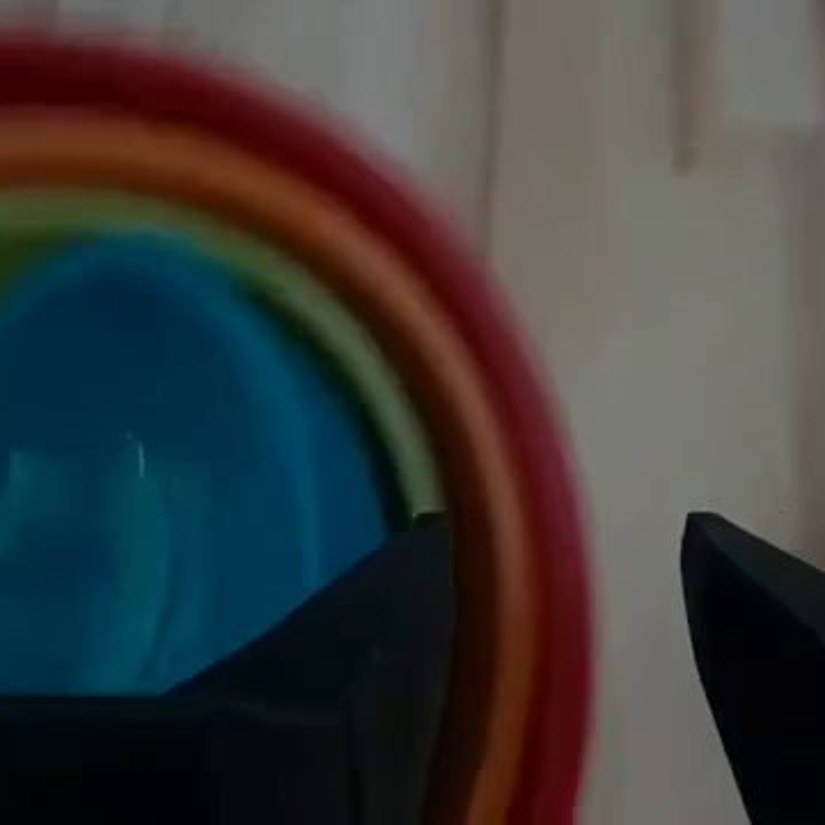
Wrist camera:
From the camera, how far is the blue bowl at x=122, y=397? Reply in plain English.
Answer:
The photo places the blue bowl at x=122, y=397 at a depth of 0.183 m.
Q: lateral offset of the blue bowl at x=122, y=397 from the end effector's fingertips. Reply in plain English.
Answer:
The TCP must translate sideways to align with the blue bowl at x=122, y=397, by 0.101 m left.
